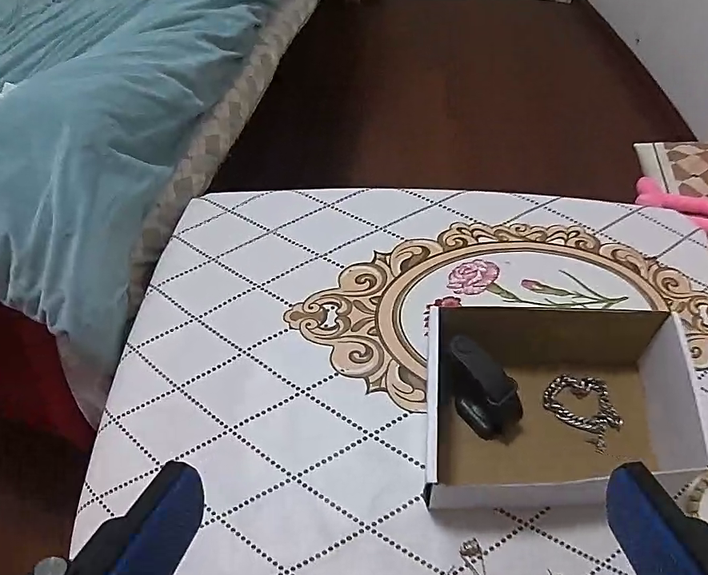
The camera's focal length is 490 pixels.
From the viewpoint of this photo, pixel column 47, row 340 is 43.8 centimeters away.
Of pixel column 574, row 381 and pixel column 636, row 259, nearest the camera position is pixel column 574, row 381.
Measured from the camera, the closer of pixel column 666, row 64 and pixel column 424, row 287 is pixel column 424, row 287.
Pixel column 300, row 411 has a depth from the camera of 35.9 centimeters.
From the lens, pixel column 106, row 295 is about 40.3 centimeters away.
